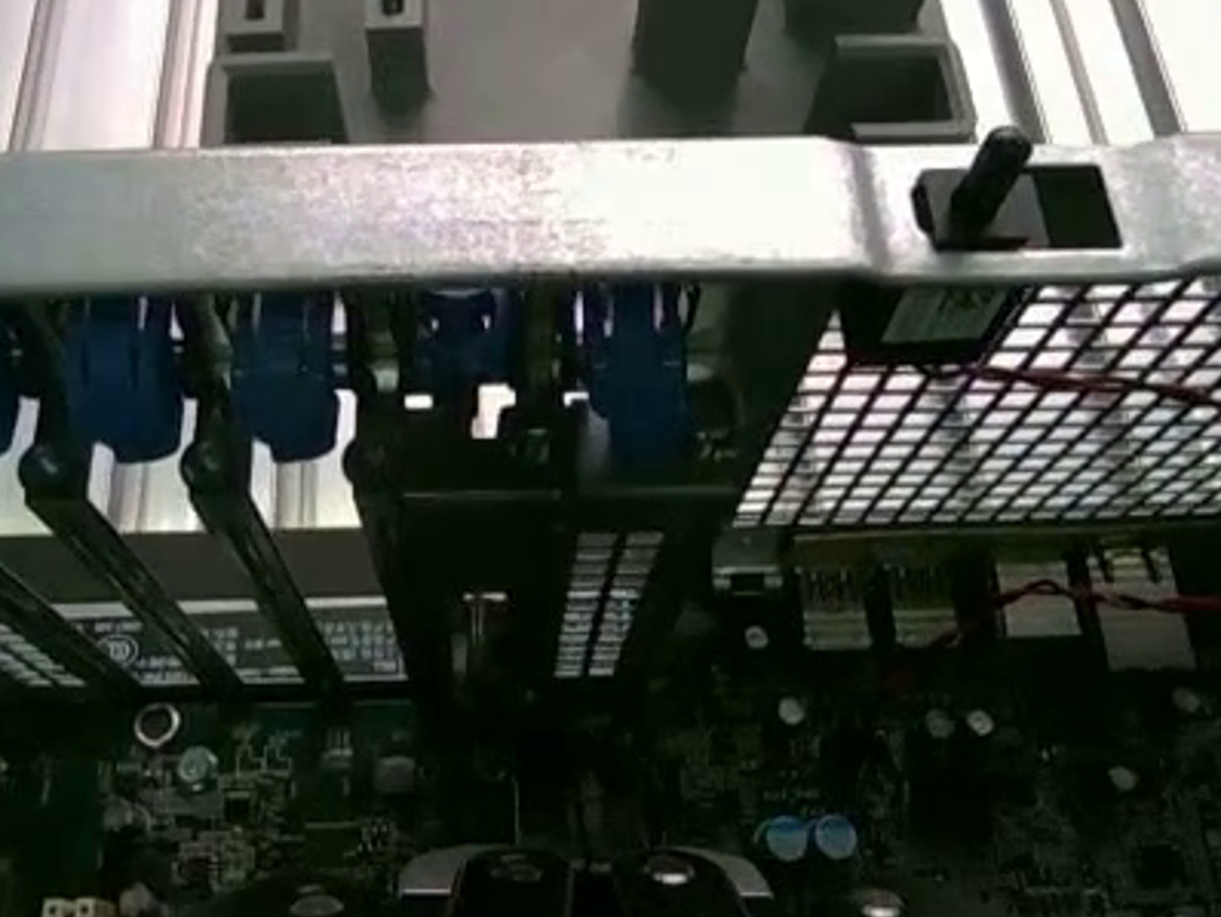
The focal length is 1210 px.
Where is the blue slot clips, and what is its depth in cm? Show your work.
Position in the image: (286, 391)
Edge pixels: (231, 380), (338, 374)
Size in pixels = √((338 - 231)² + (380 - 374)²) = 107 px
Real size ≈ 1.2 cm
Depth = focal length · real size / size in pixels = 1210 · 1.2 / 107 = 13.6 cm
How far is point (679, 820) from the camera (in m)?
0.234
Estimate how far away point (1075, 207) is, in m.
0.119
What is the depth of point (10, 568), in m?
0.171
